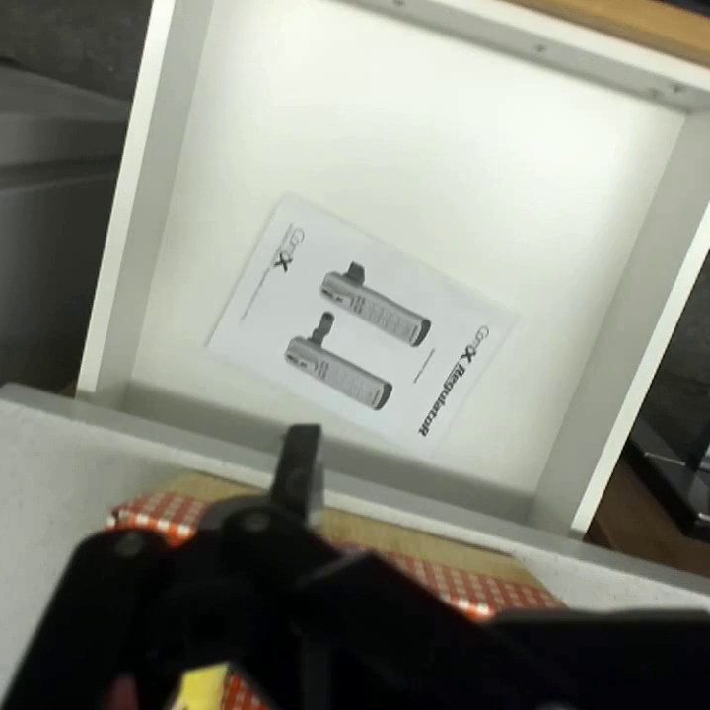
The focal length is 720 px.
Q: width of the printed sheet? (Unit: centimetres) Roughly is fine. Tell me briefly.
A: Something like 15 centimeters.
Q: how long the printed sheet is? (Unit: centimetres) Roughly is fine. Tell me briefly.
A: Around 22 centimeters, longest side.
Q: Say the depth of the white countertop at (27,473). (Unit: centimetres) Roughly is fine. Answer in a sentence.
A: The depth is 46 centimeters.
